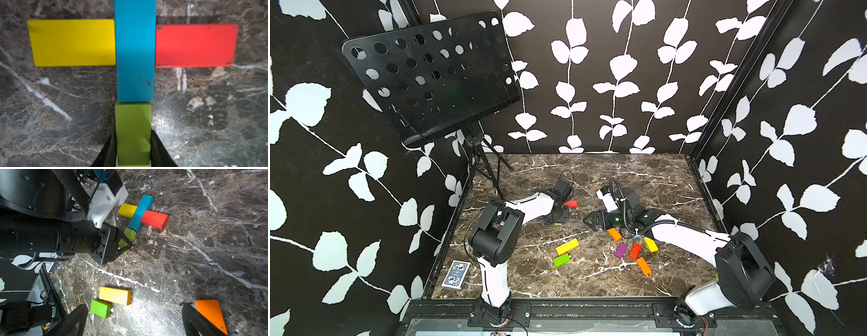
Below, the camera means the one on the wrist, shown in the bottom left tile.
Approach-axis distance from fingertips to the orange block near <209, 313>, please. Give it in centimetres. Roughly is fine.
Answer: 3 cm
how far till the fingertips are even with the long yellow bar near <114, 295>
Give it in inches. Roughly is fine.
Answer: 4 in
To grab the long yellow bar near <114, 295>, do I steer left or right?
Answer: left
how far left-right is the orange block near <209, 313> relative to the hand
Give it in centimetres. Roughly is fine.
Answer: right by 11 cm
